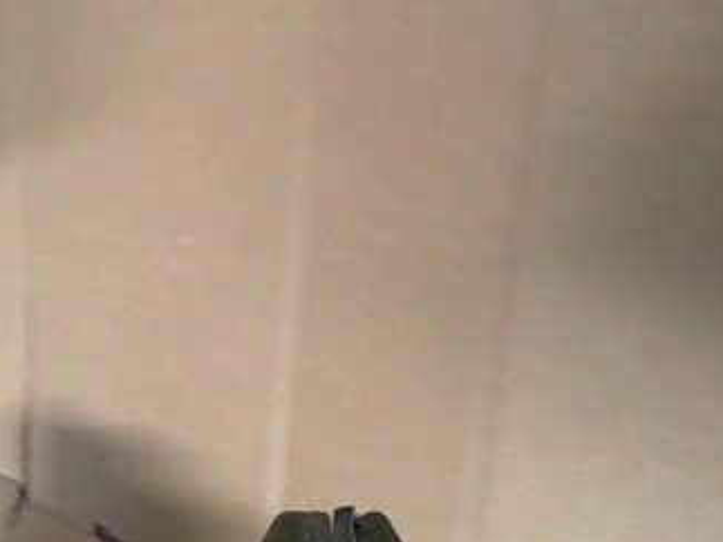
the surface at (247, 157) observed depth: 178 millimetres
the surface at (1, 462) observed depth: 254 millimetres
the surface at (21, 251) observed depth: 232 millimetres
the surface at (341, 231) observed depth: 166 millimetres
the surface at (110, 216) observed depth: 207 millimetres
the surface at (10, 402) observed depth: 245 millimetres
